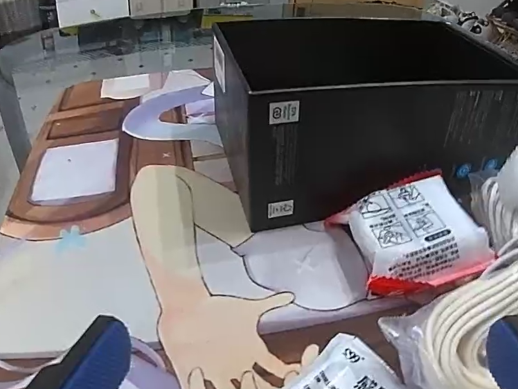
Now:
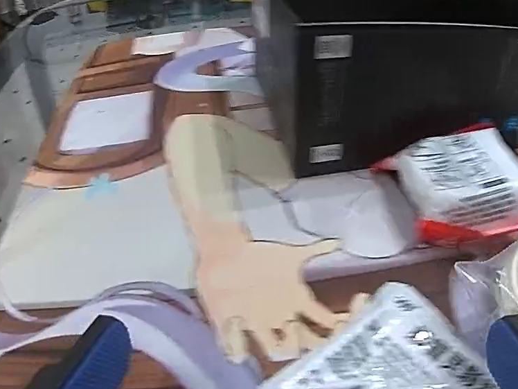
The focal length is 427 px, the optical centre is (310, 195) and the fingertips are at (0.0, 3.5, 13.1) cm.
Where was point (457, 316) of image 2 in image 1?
[400, 365]
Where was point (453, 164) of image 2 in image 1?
[398, 219]
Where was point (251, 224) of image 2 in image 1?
[209, 278]
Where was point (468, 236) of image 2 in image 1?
[413, 287]
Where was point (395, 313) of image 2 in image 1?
[343, 364]
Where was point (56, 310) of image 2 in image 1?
[34, 360]
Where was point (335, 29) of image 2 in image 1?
[284, 96]
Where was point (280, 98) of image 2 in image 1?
[237, 152]
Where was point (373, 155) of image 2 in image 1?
[326, 209]
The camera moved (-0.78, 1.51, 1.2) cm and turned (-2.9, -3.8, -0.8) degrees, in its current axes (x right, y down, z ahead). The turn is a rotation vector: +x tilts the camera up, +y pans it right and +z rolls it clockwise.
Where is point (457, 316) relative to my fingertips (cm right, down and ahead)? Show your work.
In image 1: (400, 365)
Lens distortion: too large to triangulate
Estimated depth ≈ 14.6 cm
Right of the camera ≈ 5.4 cm
Down from the camera ≈ 4.5 cm
Offset = (right, down, depth) - fingertips = (5.4, 4.5, 14.6) - (0.0, 3.5, 13.1) = (5.4, 1.0, 1.5) cm
Would the fingertips close on that exact spot? no
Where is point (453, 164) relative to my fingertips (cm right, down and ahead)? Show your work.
In image 1: (398, 219)
Lens distortion: small
Without the rotation = (398, 219) rotated by (2.9, 3.8, 0.8) degrees = (428, 199)
Parallax in y = 199 - 164 = 35 px
Pixels from centre = 199 - 195 = 4 px
Depth = (focal length * move down - pixels from centre * move ahead) / parallax = (427 * 1.51 - 4 * 1.2) / 35 = (644.77 - 4.8) / 35 = 639.97 / 35 = 18.3 cm
Right of the camera ≈ 6.4 cm
Down from the camera ≈ -1.4 cm
Offset = (right, down, depth) - fingertips = (6.4, -1.4, 18.3) - (0.0, 3.5, 13.1) = (6.4, -4.9, 5.2) cm
Would the fingertips close on that exact spot? no
